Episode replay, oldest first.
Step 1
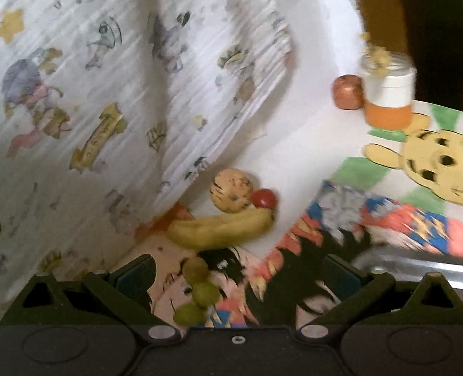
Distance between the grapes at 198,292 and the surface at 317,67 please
0.393 m
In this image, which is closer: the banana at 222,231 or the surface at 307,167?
the banana at 222,231
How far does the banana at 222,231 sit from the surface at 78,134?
0.172 m
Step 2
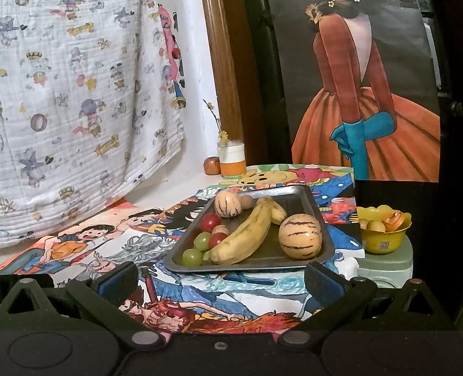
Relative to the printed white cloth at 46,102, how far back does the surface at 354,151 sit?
0.485 m
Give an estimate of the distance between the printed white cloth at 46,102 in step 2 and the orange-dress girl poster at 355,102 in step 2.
0.906 m
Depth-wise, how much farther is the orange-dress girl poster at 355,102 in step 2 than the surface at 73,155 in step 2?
0.367 m
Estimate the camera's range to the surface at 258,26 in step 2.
0.878 m
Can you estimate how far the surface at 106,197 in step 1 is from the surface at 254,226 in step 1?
0.154 m
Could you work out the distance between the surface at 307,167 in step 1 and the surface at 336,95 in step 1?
0.163 m
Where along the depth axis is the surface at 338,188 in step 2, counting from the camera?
0.475 m
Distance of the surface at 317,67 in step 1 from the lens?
0.398 m
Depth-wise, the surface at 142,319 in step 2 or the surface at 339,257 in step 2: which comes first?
the surface at 142,319 in step 2
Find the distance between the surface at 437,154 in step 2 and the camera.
0.696 m
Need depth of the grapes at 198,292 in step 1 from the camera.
0.228 m
